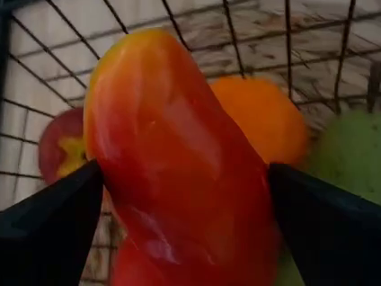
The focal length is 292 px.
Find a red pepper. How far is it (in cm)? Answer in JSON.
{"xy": [175, 157], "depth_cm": 9.3}
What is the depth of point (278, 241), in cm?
10.7
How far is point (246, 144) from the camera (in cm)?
10.4
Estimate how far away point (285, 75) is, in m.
0.213
